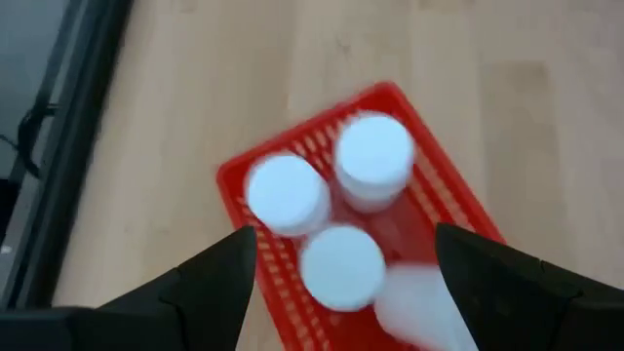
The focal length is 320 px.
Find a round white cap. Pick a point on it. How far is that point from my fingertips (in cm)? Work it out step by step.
Where the fingertips would meet: at (344, 234), depth ~ 11.0 cm
Round white cap: at (343, 264), depth ~ 13.3 cm
Ahead = object depth - fingertip depth = 13.3 - 11.0 = 2.3 cm
Right of the fingertips ~ 0.2 cm
Down from the fingertips ~ 1.7 cm
Total distance = sqrt(ahead**2 + right**2 + down**2) = sqrt(2.3**2 + 0.2**2 + 1.7**2) = 2.9 cm
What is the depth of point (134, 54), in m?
0.27
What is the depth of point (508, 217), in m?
0.20
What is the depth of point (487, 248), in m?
0.08
